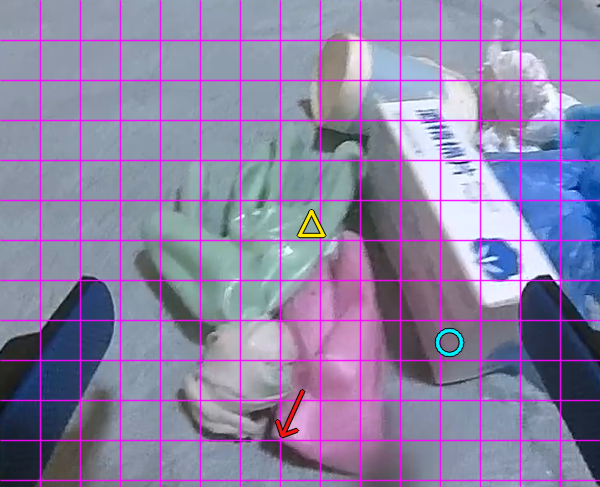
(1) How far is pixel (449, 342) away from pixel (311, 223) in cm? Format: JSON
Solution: {"value_cm": 7.3}
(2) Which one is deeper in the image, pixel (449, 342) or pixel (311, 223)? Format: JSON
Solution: {"value": "pixel (311, 223)"}
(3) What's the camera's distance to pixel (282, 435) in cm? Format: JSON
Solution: {"value_cm": 15.6}
